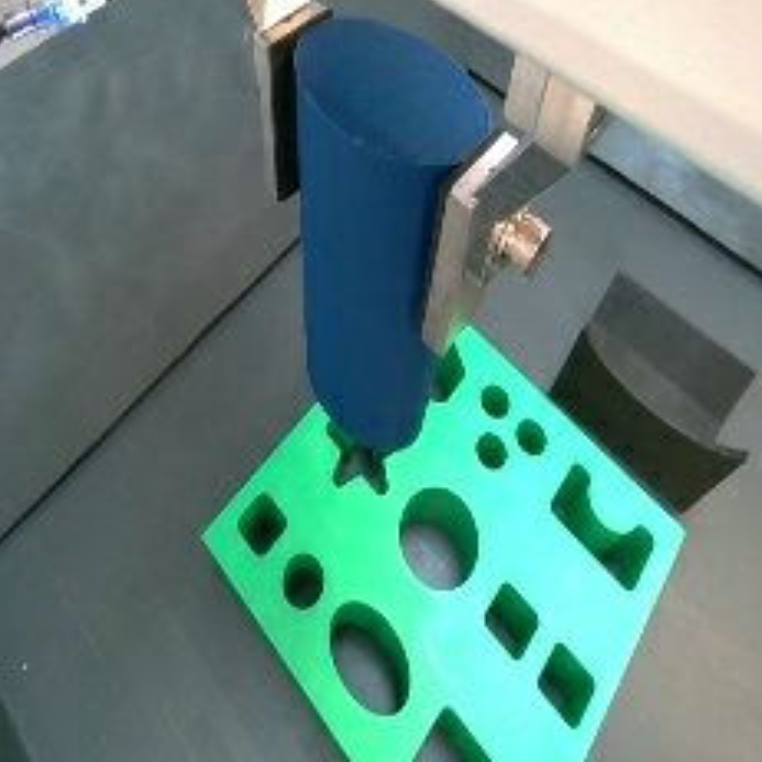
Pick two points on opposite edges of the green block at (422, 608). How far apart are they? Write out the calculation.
Real size ≈ 23.2 cm
Opposite edges: (320, 714), (586, 440)
Apparent size = √((586 − 320)² + (714 − 440)²) = 382 px
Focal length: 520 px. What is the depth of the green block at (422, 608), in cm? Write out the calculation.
Distance from the camera = focal length × real size / apparent size = 520 × 23.2 / 382 = 31.6 cm
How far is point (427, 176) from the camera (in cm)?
12.5
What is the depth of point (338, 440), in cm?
38.9
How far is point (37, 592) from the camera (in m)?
0.371
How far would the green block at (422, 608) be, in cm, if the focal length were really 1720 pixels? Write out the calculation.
Distance from the camera = focal length × real size / apparent size = 1720 × 23.2 / 382 = 104.5 cm
